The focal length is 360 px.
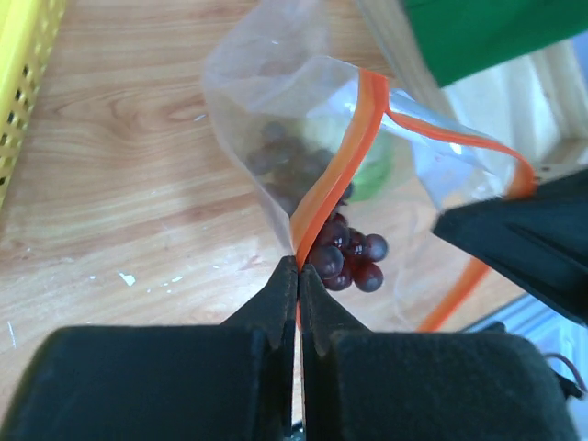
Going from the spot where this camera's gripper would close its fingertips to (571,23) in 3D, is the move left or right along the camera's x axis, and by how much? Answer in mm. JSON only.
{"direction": "right", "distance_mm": 164}

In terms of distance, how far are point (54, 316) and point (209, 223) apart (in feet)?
0.490

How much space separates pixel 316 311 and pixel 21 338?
31.1 cm

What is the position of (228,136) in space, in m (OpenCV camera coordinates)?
(-0.066, -0.081, 0.332)

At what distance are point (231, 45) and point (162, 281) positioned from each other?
0.230 meters

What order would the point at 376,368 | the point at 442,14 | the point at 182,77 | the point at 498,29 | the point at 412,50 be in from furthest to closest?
the point at 412,50 → the point at 182,77 → the point at 442,14 → the point at 498,29 → the point at 376,368

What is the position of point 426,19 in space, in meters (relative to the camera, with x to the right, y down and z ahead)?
(0.108, -0.174, 0.302)

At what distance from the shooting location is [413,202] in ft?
1.490

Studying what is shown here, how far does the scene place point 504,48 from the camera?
10.05 inches

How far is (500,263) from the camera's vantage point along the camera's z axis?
0.592 feet

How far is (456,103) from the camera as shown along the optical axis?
1.302 ft

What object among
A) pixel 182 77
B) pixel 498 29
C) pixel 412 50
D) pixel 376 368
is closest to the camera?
pixel 376 368

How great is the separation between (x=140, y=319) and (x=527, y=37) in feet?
1.238

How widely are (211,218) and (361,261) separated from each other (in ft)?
0.576

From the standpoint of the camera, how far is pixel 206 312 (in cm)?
35.2

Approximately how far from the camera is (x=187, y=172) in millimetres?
330

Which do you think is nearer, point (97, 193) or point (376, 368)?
point (376, 368)

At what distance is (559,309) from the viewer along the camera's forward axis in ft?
0.546

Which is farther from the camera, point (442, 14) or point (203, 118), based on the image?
point (203, 118)

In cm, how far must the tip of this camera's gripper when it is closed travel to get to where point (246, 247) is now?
22.0

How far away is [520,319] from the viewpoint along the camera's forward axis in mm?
586

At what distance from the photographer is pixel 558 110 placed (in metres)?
0.540

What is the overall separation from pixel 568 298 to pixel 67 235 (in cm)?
34.4

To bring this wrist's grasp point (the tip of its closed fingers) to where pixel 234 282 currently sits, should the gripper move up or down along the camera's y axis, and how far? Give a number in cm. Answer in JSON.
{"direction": "down", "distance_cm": 4.1}

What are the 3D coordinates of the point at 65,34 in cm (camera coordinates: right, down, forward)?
(-18.4, -14.8, 27.8)

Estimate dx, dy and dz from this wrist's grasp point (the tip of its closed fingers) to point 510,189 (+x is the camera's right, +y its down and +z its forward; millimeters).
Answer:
(107, -36, 30)

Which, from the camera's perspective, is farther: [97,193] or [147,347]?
[97,193]
